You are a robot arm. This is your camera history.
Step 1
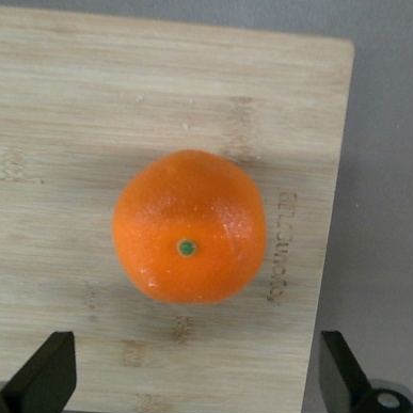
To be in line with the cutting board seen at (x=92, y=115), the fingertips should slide 6.0 centimeters left.
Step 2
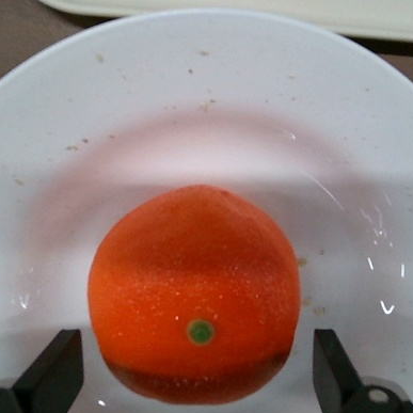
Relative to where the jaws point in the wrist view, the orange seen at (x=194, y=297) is 3.3 centimeters up.
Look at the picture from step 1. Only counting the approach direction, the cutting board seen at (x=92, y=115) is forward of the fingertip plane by 6.5 centimeters.
